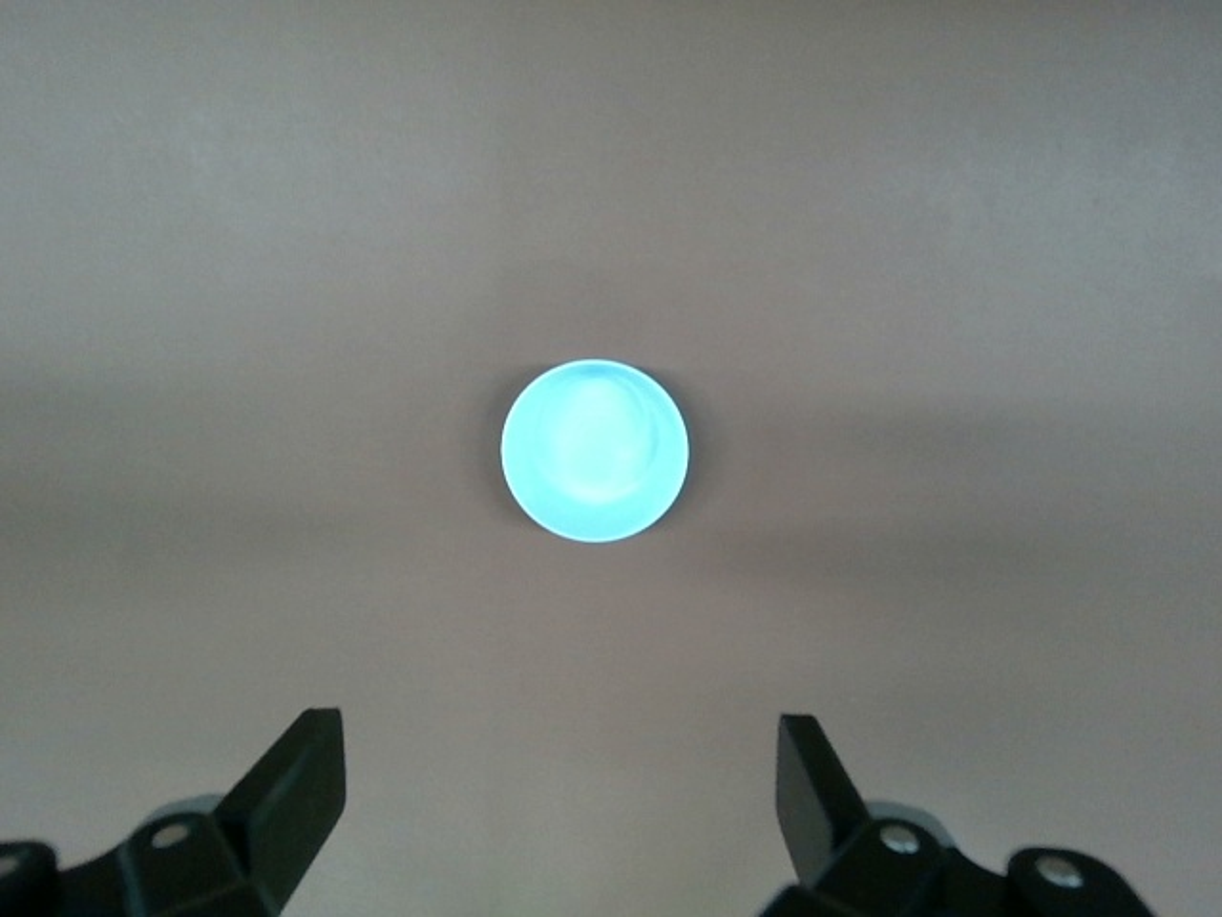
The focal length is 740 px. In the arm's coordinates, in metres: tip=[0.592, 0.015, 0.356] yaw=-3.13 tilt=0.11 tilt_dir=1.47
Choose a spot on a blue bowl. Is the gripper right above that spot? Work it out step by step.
Blue bowl: pixel (594, 451)
Going straight down, the gripper lands at: (601, 431)
Error right in the picture ≈ -0.005 m
Error up in the picture ≈ -0.015 m
Picture right, in the arm's axes = (cos(yaw), sin(yaw)) = (cos(-3.13), sin(-3.13)) = (-1.000, -0.012)
Picture up, in the arm's axes = (-sin(yaw), cos(yaw)) = (0.012, -1.000)
Move = error right × picture right + error up × picture up = -0.005 × (-1.000, -0.012) + (-0.015) × (0.012, -1.000) = (0.005, 0.015) m
Target = tip + move = (0.592, 0.015) + (0.005, 0.015) = (0.597, 0.030) m
Length of the move = √(0.005² + 0.015²) = 0.016 m
Lined up (within 0.02 m)? 0.016 < 0.02, so yes
